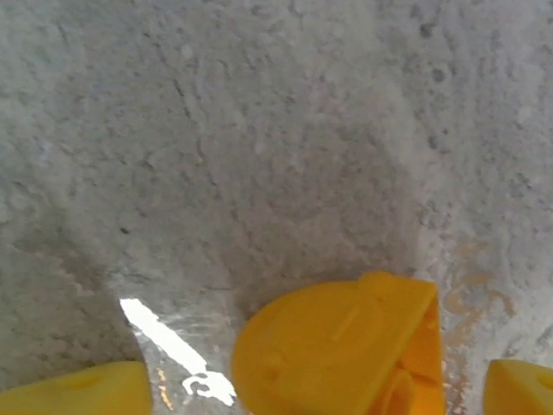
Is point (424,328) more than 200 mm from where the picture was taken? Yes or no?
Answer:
No
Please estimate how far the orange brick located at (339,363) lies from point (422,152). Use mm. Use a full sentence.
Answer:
The direct distance between the orange brick located at (339,363) and point (422,152) works out to 42 mm.
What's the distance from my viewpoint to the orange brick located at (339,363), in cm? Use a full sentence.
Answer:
Measured from the camera, the orange brick located at (339,363) is 6.9 cm away.
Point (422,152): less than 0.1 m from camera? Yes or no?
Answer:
Yes
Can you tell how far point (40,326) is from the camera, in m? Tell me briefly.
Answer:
Point (40,326) has a depth from the camera of 0.085 m.
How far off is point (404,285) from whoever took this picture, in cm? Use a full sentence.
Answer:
From the viewpoint of this photo, point (404,285) is 8.2 cm away.
